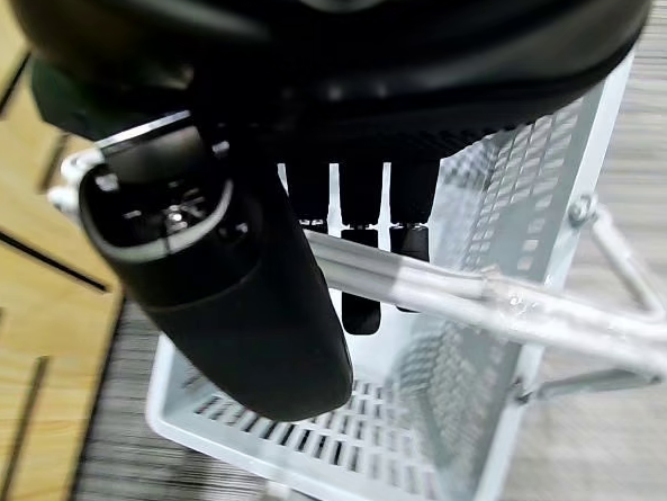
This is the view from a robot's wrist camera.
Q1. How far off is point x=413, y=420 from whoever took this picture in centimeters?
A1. 32.4

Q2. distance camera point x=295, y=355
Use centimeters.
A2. 8.2

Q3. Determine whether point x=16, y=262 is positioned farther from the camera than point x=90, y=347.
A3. no

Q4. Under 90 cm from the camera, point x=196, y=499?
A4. yes

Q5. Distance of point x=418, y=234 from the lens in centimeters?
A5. 12.9

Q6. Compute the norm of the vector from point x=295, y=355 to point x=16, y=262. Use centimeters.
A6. 51.2

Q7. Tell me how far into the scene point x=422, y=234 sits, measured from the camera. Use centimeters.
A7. 12.9

